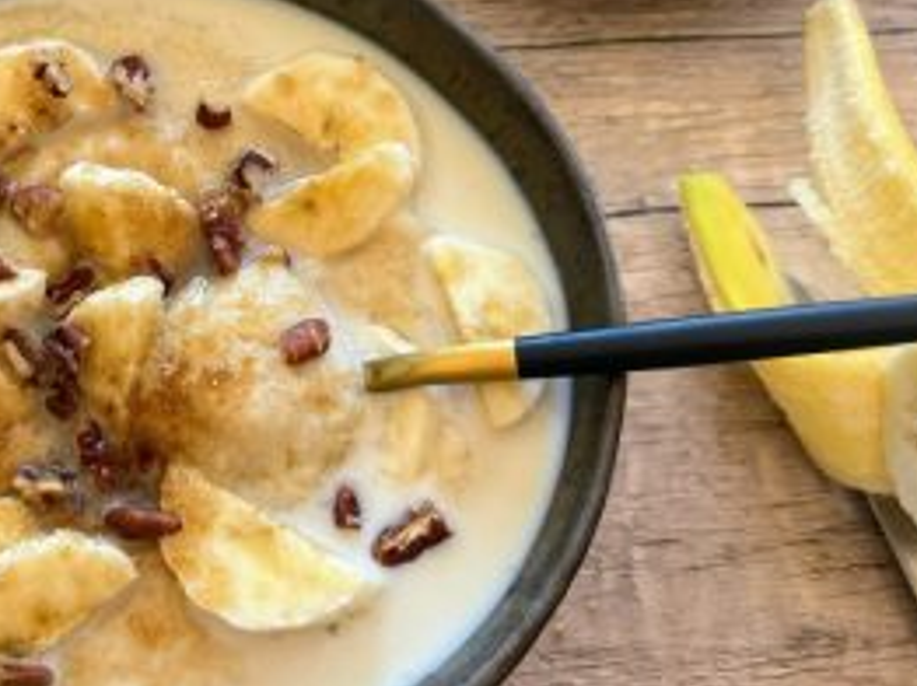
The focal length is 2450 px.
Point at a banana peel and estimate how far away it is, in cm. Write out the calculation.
Position in the image: (789, 379)
Endpoints: (684, 176), (887, 491)
Size in the image = sqrt((887 - 684)**2 + (491 - 176)**2) = 375 px
True size ~ 6.4 cm
Distance = focal length * true size / size in the image = 2450 * 6.4 / 375 = 41.8 cm
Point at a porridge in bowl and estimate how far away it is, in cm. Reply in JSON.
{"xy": [124, 376], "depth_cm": 38.2}
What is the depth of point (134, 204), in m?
0.394
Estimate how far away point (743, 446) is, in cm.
43.0
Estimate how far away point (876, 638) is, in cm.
41.5
